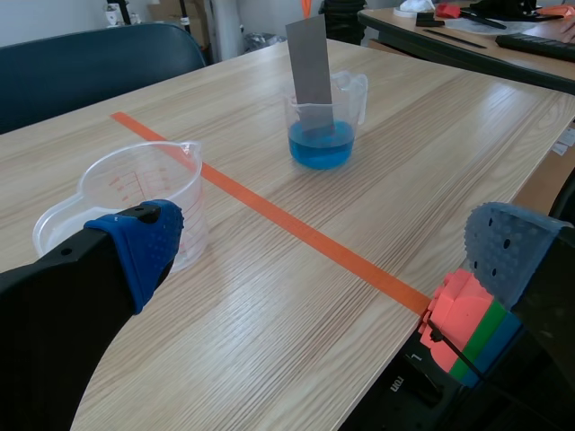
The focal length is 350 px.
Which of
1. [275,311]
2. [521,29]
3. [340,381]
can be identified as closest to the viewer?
[340,381]

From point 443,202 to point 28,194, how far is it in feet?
1.51

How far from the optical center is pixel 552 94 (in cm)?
57.1

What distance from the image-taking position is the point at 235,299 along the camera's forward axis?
285 mm

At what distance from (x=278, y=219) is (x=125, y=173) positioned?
5.72 inches

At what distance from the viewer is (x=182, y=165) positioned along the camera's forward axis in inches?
11.90

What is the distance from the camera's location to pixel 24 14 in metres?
1.70

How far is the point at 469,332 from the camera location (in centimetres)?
24.4

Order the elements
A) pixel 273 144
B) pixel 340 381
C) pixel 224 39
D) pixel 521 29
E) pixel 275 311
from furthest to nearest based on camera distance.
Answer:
1. pixel 224 39
2. pixel 521 29
3. pixel 273 144
4. pixel 275 311
5. pixel 340 381

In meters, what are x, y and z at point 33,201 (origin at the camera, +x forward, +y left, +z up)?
(0.387, 0.285, 0.022)

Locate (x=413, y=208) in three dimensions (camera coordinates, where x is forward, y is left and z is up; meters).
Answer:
(0.366, -0.128, 0.014)

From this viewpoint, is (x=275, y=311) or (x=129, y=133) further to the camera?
(x=129, y=133)

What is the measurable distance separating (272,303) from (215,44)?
8.566 feet

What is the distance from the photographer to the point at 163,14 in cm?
228.3

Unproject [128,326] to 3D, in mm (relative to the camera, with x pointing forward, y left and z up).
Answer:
(267, 124, -80)

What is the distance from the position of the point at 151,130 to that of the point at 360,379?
43.6cm

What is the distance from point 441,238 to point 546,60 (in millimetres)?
544

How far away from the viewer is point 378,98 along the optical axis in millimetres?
575

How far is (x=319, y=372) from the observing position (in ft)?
0.79

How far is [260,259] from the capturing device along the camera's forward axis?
1.042 ft

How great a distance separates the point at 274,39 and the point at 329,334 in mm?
2475

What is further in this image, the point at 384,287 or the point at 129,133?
the point at 129,133
